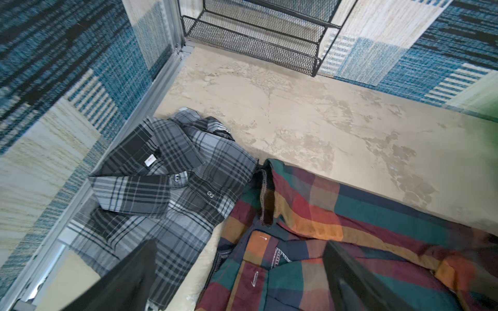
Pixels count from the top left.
The large plaid shirt @ (166, 201) lies roughly 23.1 centimeters from the fingertips.
